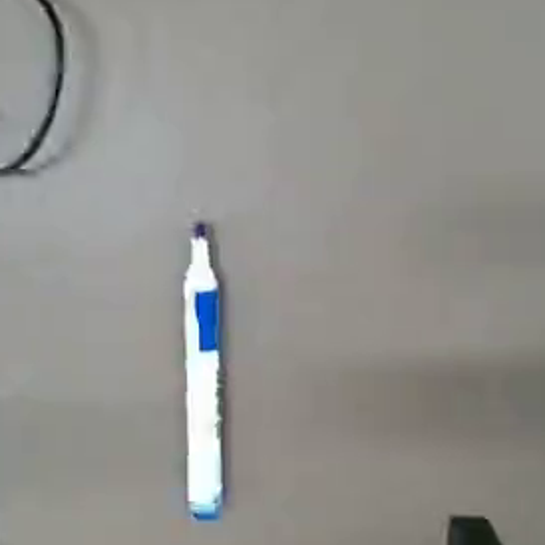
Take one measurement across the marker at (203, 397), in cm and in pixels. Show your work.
Real span ≈ 13.7 cm
Opposite edges: (200, 223), (206, 518)
Apparent span = √((206 − 200)² + (518 − 223)²) = 295 px
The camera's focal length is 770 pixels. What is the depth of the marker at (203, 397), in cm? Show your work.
Depth = focal length × real span / apparent span = 770 × 13.7 / 295 = 35.8 cm
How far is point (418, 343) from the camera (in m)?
0.345
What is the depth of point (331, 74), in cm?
33.8
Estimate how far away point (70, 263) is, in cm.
36.4
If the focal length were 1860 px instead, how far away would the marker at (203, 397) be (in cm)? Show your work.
Depth = focal length × real span / apparent span = 1860 × 13.7 / 295 = 86.4 cm
